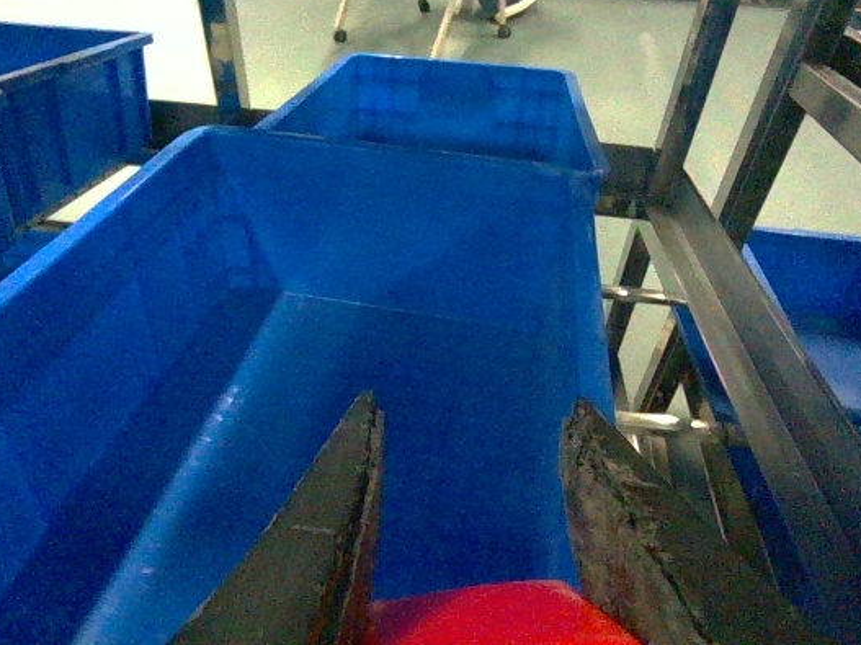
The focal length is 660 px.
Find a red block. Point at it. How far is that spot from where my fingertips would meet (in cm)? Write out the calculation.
Where the fingertips would meet: at (468, 414), depth ≈ 10.1 cm
Red block: at (490, 616), depth ≈ 7.2 cm
Forward = object depth − fingertip depth = 7.2 − 10.1 = -2.9 cm
Right of the fingertips ≈ 0.0 cm
Down from the fingertips ≈ 1.6 cm
Straight-line distance = √(forward² + right² + down²) = √((-2.9)² + 0.0² + 1.6²) = 3.3 cm
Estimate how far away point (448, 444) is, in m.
0.486
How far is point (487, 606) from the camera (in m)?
0.074
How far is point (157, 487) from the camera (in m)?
0.441
